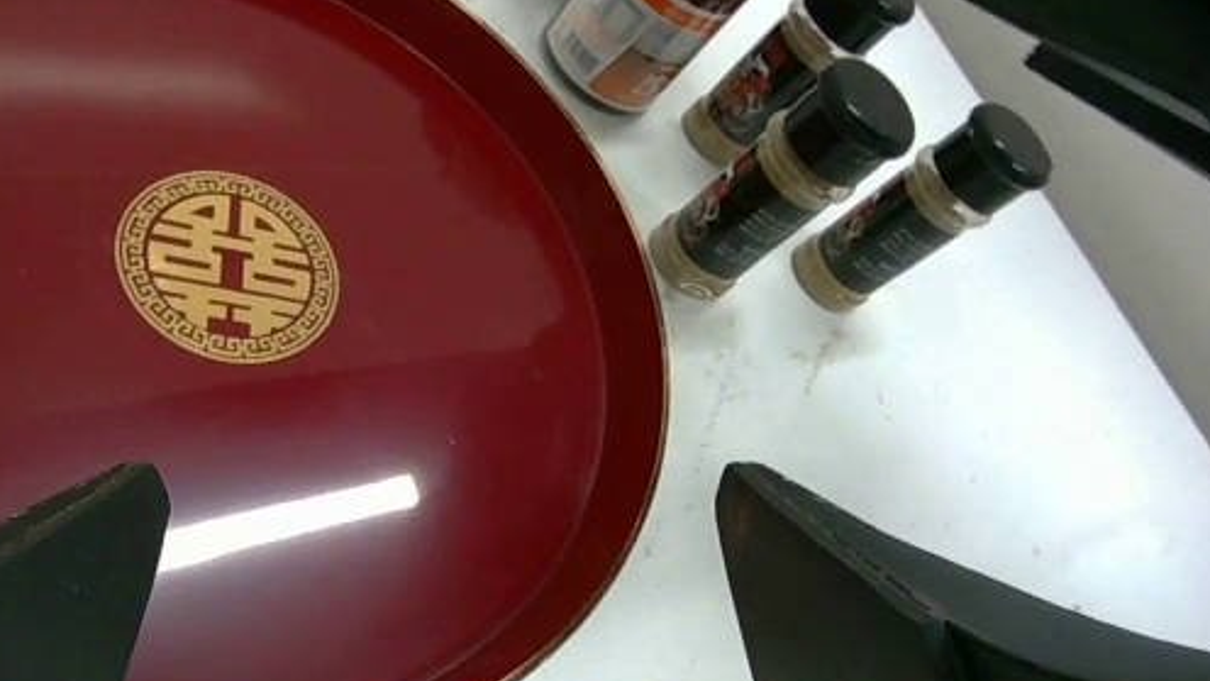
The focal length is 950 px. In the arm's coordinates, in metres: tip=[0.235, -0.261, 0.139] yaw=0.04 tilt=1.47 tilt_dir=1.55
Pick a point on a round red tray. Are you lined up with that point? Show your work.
Round red tray: pixel (103, 164)
Going straight down, the gripper lands at: (223, 676)
Error right in the image: about -0.059 m
Error up in the image: about 0.147 m
Image right, in the arm's axes = (cos(yaw), sin(yaw)) = (cos(0.04), sin(0.04)) = (0.999, 0.040)
Image up, in the arm's axes = (-sin(yaw), cos(yaw)) = (-0.040, 0.999)
Move = error right * image right + error up * image up = -0.059 * (0.999, 0.040) + 0.147 * (-0.040, 0.999) = (-0.065, 0.144) m
New position = tip + move = (0.235, -0.261) + (-0.065, 0.144) = (0.170, -0.117) m
Length of the move = sqrt((-0.065)^2 + 0.144^2) = 0.158 m
Lined up (within 0.02 m)? 0.158 >= 0.02, so no
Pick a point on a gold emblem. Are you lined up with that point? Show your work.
Gold emblem: pixel (228, 267)
Going straight down, the gripper lands at: (223, 676)
Error right in the image: about -0.017 m
Error up in the image: about 0.123 m
Image right, in the arm's axes = (cos(yaw), sin(yaw)) = (cos(0.04), sin(0.04)) = (0.999, 0.040)
Image up, in the arm's axes = (-sin(yaw), cos(yaw)) = (-0.040, 0.999)
Move = error right * image right + error up * image up = -0.017 * (0.999, 0.040) + 0.123 * (-0.040, 0.999) = (-0.022, 0.122) m
New position = tip + move = (0.235, -0.261) + (-0.022, 0.122) = (0.213, -0.139) m
Length of the move = sqrt((-0.022)^2 + 0.122^2) = 0.124 m
Lined up (within 0.02 m)? 0.124 >= 0.02, so no
